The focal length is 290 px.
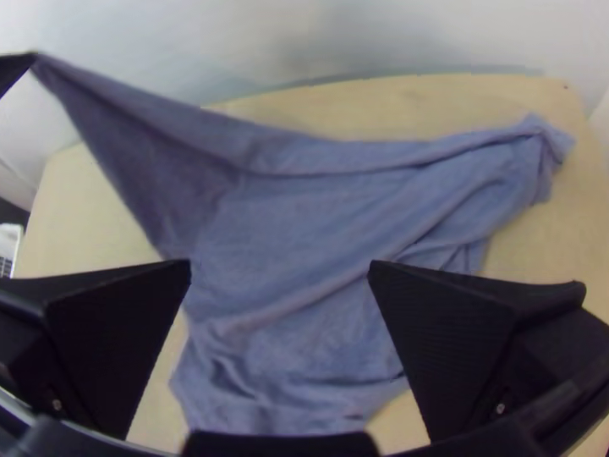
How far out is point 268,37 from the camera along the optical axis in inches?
14.06

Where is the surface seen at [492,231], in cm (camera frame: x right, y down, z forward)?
(20.5, 0.9, 26.9)

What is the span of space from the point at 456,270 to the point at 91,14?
1.959ft

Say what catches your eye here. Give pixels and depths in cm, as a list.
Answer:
- shirt [299,229]: 31.5 cm

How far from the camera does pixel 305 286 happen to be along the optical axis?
0.293 metres

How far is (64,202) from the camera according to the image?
1.563 ft

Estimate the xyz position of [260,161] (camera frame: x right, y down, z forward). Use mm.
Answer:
(-53, -80, 339)

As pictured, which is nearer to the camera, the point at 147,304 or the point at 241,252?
the point at 147,304

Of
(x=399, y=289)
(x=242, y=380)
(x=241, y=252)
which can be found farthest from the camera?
(x=241, y=252)

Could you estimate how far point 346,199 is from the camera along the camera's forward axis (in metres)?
0.310

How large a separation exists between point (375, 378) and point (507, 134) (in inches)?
11.58

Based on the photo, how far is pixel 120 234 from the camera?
40.0cm

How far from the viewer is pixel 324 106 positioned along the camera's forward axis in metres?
0.379

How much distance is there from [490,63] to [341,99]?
0.965 ft

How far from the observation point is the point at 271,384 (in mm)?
261

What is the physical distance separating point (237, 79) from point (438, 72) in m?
0.347

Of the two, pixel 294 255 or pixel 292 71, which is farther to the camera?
pixel 292 71

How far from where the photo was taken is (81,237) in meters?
0.425
